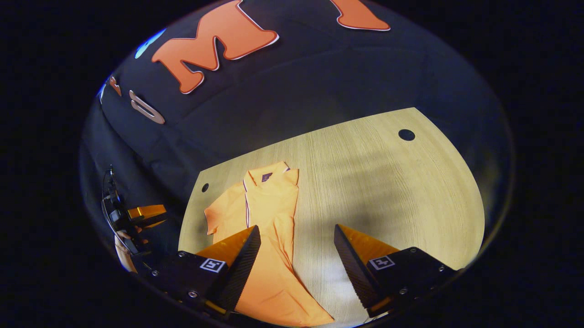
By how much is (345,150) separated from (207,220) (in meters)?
0.546

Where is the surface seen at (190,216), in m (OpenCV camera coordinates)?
(-0.463, 0.251, 0.513)

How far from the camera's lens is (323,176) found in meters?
0.376

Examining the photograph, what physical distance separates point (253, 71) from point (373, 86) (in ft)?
1.111

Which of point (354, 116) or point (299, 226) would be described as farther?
point (354, 116)

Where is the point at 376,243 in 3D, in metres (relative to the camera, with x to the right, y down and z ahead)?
(0.069, 0.071, 0.091)

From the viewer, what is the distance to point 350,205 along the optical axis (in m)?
0.292

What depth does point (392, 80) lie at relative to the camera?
0.277 metres

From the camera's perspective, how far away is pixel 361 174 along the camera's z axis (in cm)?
32.9

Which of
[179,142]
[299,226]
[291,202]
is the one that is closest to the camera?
[299,226]

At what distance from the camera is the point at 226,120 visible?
1.470ft

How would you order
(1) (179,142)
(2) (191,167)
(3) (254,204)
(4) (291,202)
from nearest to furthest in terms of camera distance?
1. (4) (291,202)
2. (3) (254,204)
3. (1) (179,142)
4. (2) (191,167)

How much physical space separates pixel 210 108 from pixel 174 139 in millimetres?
318

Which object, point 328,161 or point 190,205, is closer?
point 328,161

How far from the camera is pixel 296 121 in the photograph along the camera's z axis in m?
0.475

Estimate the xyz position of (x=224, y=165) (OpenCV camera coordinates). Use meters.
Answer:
(-0.328, -0.013, 0.645)

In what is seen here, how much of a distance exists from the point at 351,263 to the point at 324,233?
0.211 meters

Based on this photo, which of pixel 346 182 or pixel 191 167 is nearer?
pixel 346 182

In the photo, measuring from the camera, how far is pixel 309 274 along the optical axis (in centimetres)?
22.0

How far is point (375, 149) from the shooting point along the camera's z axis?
0.355 m

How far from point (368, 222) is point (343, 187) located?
0.114 meters

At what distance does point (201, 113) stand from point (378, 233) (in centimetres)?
63.2

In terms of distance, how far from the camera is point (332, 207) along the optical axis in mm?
308
